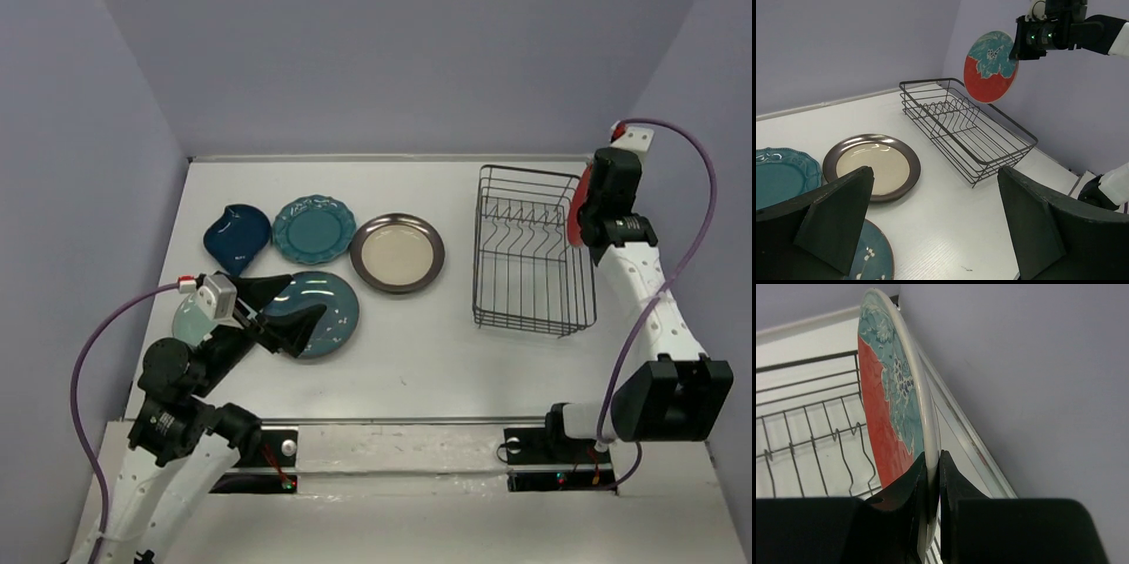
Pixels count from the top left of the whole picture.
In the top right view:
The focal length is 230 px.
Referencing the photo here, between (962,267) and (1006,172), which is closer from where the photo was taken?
(1006,172)

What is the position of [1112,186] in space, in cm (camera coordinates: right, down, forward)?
(34.5, 8.8, 46.1)

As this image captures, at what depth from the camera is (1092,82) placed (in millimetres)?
687

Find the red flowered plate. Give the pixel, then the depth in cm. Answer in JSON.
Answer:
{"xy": [991, 67], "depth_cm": 61.4}

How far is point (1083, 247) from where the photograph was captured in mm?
60

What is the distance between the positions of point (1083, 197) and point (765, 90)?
2.751 feet

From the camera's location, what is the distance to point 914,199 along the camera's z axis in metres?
0.525

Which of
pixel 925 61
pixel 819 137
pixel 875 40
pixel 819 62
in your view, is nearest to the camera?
pixel 819 137

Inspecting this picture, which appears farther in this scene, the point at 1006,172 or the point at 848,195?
the point at 1006,172

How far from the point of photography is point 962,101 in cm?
88.9

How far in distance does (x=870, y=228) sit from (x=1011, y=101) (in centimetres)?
69.5

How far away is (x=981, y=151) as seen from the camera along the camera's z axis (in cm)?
73.1

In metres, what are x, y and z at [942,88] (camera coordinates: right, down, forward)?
(-0.006, -0.241, 1.003)

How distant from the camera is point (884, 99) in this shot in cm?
83.0

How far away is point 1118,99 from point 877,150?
702 millimetres

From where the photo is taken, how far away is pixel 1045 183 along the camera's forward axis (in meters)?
0.686

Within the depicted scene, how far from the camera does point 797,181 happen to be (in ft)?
1.568

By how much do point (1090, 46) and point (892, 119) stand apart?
1.830ft
